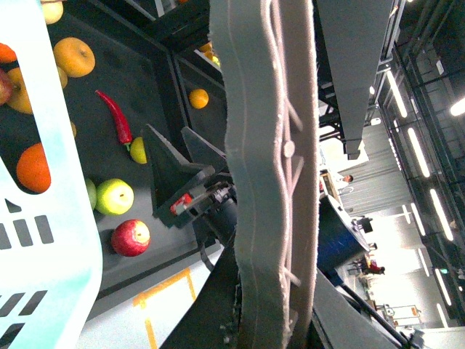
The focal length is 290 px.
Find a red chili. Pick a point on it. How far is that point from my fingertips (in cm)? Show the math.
Where the fingertips would meet: pixel (257, 238), depth ≈ 10.2 cm
Red chili: pixel (123, 130), depth ≈ 73.6 cm
Ahead = object depth − fingertip depth = 73.6 − 10.2 = 63.4 cm
Right of the fingertips ≈ -28.4 cm
Down from the fingertips ≈ -14.0 cm
Straight-line distance = √(ahead² + right² + down²) = √(63.4² + (-28.4)² + (-14.0)²) = 70.9 cm
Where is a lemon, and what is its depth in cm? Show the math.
Location: (136, 145)
Edges: (135, 139), (139, 162)
Span in pixels = √((139 − 135)² + (162 − 139)²) = 23 px
Physical span ≈ 6.2 cm
Distance = focal length × physical span / span in pixels = 290 × 6.2 / 23 = 78.2 cm
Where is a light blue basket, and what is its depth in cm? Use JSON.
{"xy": [55, 275], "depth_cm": 22.5}
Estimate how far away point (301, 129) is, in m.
0.07
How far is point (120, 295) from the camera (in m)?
0.58
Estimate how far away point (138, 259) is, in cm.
68.7
